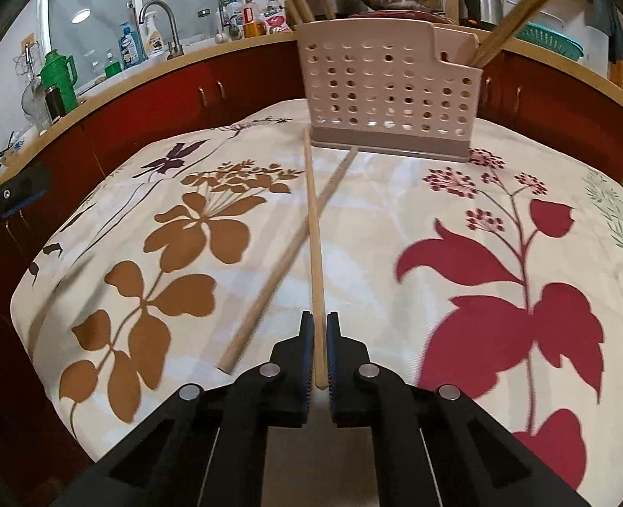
**Question:** need distance the spot at pixel (x=173, y=266) to the tabletop seen at (x=508, y=187)
**Answer:** 30.8 cm

**Question:** Locate the pink perforated holder and estimate the distance from the camera (cm).
**Answer:** (x=387, y=83), 19.9 cm

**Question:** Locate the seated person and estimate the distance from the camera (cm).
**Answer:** Not in the image

**Question:** What's farther from the viewpoint: the spot at pixel (x=226, y=222) or the spot at pixel (x=242, y=97)?
**Answer:** The spot at pixel (x=242, y=97)

